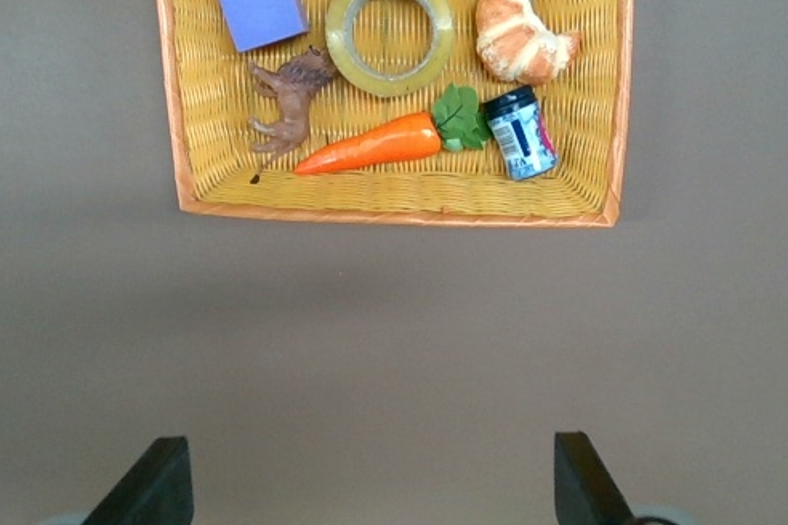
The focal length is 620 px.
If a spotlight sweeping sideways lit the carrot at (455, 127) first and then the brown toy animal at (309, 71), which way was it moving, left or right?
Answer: left
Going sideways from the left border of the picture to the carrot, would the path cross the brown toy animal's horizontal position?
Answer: yes
